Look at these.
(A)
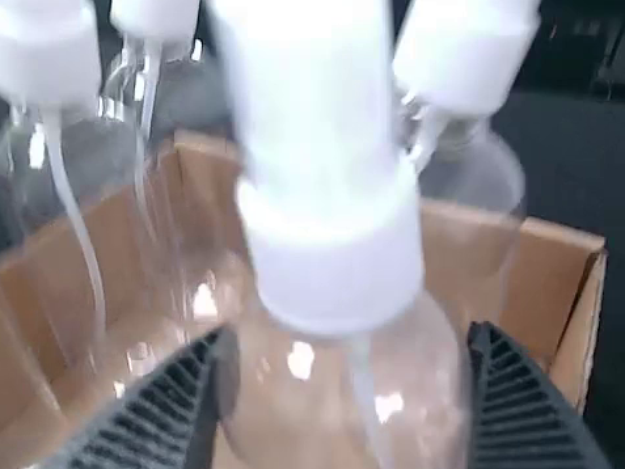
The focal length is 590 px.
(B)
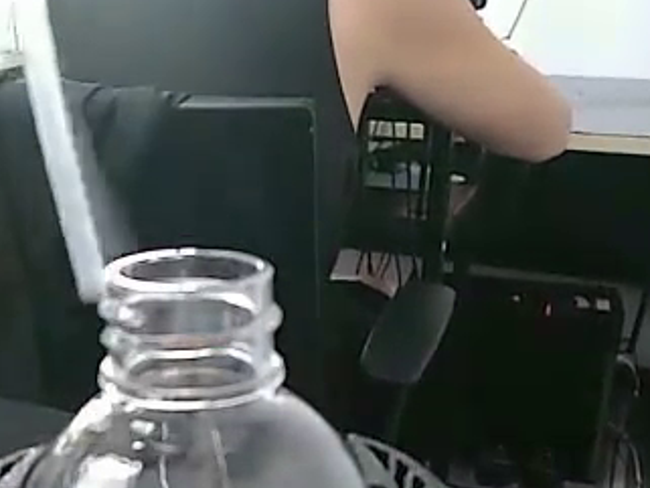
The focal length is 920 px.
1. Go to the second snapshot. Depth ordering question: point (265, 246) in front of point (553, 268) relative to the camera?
Yep
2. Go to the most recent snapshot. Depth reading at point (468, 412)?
Roughly 1.812m
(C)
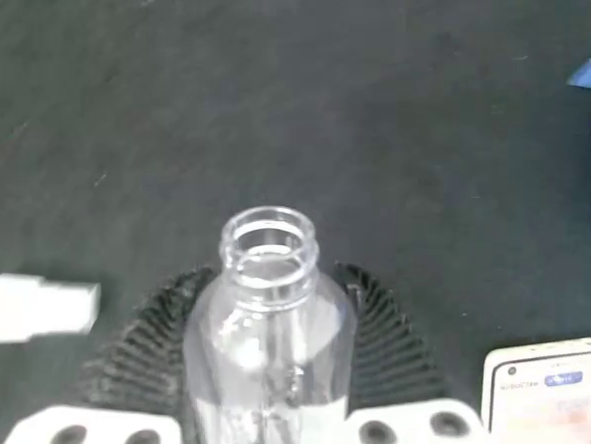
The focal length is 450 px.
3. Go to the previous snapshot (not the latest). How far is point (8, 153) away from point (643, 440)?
Roughly 1.523m
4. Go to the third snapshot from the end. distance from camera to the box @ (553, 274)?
Roughly 0.191m
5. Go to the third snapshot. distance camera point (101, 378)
Roughly 0.088m
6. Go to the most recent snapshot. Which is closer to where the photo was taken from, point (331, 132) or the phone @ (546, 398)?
Point (331, 132)
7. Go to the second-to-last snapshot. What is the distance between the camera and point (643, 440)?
Roughly 1.856m
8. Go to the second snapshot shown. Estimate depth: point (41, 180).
Roughly 0.681m
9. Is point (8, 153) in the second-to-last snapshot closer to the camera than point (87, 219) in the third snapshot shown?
Nope
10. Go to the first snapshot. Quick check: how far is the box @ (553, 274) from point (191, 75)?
Roughly 0.127m
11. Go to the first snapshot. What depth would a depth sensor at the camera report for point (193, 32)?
Roughly 0.163m
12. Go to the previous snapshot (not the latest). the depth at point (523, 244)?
Roughly 1.813m
